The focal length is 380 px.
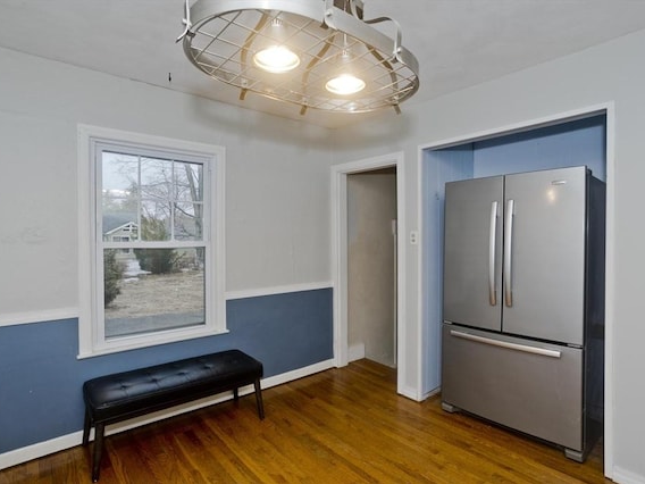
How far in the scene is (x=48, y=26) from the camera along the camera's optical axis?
1.94 m

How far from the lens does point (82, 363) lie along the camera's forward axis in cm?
241

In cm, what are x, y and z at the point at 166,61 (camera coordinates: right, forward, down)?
(-99, 235, -114)

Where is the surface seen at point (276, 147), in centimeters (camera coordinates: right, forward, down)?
(-42, 342, -86)

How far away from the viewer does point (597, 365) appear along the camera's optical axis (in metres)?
2.50

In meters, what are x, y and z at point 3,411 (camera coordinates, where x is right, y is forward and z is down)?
(-1.87, 2.15, 0.99)

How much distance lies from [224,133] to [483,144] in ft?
7.30

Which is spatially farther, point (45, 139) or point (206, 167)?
point (206, 167)

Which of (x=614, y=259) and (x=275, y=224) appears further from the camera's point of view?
(x=275, y=224)

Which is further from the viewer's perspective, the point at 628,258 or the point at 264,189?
the point at 264,189

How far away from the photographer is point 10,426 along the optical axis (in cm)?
217

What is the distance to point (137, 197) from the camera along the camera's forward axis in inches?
106

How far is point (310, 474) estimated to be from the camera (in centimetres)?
219

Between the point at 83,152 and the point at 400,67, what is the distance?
205 cm

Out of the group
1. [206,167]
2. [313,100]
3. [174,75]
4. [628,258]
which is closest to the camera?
[313,100]

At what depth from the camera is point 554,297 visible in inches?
93.4

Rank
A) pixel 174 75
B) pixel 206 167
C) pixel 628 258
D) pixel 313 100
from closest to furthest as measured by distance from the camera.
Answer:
pixel 313 100 < pixel 628 258 < pixel 174 75 < pixel 206 167

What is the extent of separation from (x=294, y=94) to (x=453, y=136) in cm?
166

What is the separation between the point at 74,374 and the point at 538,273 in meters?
3.03

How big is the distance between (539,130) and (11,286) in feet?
12.4

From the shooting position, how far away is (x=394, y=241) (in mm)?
4453

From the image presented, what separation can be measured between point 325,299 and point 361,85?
256cm

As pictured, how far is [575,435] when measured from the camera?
7.54ft
